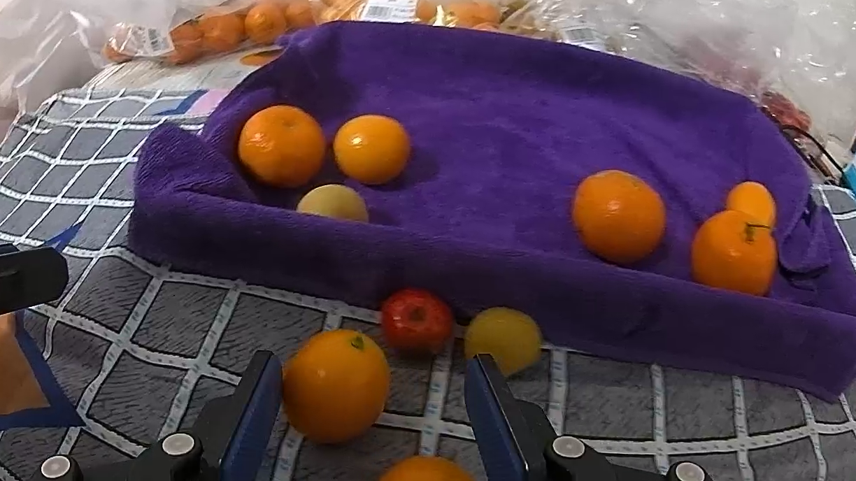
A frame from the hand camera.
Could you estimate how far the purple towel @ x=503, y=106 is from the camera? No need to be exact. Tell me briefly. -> Somewhere near 25 cm.
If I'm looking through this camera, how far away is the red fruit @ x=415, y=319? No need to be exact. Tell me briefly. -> The depth is 14 cm.
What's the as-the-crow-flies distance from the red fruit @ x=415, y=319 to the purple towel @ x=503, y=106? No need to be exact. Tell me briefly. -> Best guess: 18 cm.
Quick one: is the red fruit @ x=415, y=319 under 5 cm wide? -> yep
